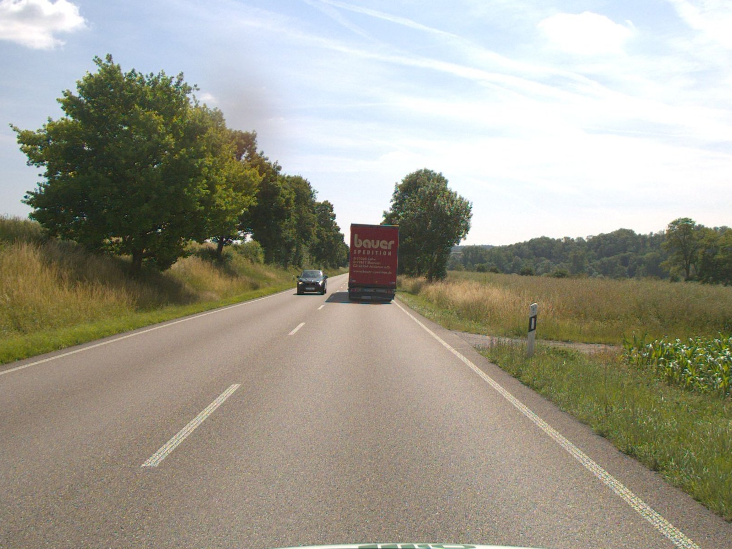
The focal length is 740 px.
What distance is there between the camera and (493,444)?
6648mm

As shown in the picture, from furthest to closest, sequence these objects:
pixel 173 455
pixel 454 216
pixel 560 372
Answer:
1. pixel 454 216
2. pixel 560 372
3. pixel 173 455

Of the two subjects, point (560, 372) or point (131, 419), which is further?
point (560, 372)

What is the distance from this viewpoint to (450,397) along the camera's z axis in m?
9.35

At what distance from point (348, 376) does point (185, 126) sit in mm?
20598

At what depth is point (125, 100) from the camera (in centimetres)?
2812

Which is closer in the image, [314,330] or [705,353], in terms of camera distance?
[705,353]

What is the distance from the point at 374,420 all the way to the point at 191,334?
10.8m

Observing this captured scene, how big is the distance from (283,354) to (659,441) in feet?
27.4

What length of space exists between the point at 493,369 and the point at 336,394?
341cm

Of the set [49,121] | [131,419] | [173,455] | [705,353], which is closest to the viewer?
[173,455]

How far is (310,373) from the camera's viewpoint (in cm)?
1115

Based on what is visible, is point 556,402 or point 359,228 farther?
point 359,228

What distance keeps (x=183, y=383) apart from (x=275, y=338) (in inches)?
266

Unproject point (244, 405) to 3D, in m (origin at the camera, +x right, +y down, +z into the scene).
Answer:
(-1.38, 1.42, 8.42)

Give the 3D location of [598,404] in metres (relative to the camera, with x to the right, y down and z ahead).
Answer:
(2.54, 1.35, 8.04)

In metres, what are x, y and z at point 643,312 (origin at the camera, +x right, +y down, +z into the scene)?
(8.82, 1.15, 23.41)

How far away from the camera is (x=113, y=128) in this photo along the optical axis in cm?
2932

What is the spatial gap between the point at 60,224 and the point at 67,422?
2299 cm

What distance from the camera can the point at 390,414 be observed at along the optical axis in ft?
26.2

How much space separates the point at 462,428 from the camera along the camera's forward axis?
733 cm

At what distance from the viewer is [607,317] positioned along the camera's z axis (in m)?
23.6

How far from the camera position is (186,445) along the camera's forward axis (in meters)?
6.47
